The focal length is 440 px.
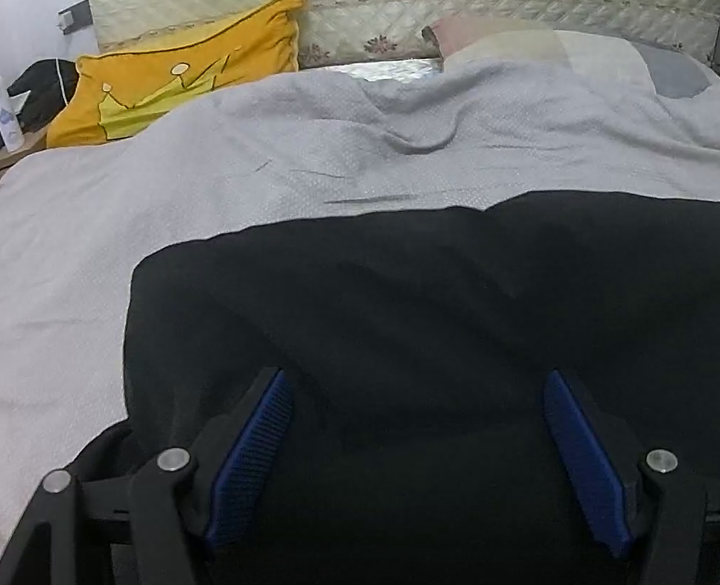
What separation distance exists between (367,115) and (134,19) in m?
0.787

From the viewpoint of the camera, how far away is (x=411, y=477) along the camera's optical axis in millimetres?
103

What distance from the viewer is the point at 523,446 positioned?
104 millimetres

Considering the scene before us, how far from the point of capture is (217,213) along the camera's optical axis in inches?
17.42

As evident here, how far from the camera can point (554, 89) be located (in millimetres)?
514

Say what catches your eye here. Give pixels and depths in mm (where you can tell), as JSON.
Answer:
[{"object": "yellow cushion", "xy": [187, 75], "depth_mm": 728}, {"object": "large black garment", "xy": [492, 303], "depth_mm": 132}, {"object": "grey bedspread", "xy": [66, 274], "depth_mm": 422}, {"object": "spray bottle", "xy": [4, 110]}]

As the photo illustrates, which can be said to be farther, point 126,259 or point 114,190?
point 114,190

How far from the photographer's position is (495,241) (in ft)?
0.471

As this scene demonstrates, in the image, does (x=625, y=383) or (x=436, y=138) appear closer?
(x=625, y=383)

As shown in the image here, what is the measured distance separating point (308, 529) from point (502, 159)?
494 mm

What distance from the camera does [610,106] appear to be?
1.613 feet

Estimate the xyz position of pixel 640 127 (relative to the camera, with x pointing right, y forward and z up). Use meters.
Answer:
(0.375, 0.471, 0.221)

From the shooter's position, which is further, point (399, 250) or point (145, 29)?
point (145, 29)

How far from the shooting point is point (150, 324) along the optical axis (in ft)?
0.471

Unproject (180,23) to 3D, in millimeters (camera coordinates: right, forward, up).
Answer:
(-448, 825, 613)

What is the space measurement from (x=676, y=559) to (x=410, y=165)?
0.497 m

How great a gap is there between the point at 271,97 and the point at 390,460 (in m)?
0.512

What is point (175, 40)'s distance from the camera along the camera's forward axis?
0.799 metres
